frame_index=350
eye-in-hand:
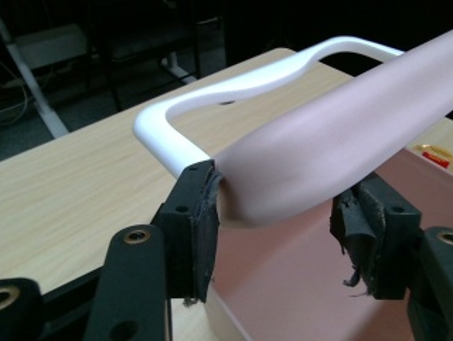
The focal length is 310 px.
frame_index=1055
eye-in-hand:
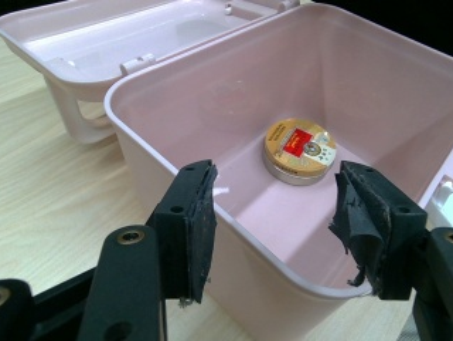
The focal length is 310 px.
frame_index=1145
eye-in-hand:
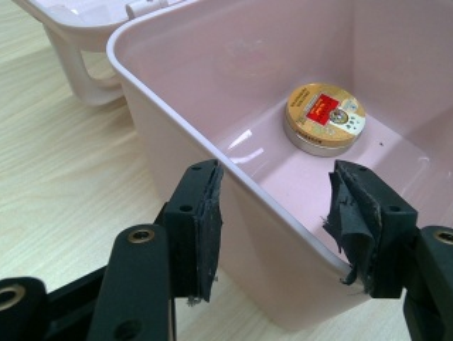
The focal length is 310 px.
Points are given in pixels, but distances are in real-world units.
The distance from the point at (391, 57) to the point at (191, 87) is 170 mm.
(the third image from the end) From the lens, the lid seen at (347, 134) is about 85 mm away.
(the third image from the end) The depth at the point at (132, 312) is 50 mm.
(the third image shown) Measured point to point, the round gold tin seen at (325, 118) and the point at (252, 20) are 100 mm apart.
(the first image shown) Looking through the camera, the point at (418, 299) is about 65 mm away.
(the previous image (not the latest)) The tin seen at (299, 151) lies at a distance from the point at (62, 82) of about 194 mm.
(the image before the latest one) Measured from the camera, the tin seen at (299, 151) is 285 mm away.
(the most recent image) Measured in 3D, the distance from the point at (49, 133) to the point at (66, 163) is 38 mm.
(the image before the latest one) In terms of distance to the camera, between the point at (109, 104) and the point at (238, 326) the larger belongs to the point at (238, 326).
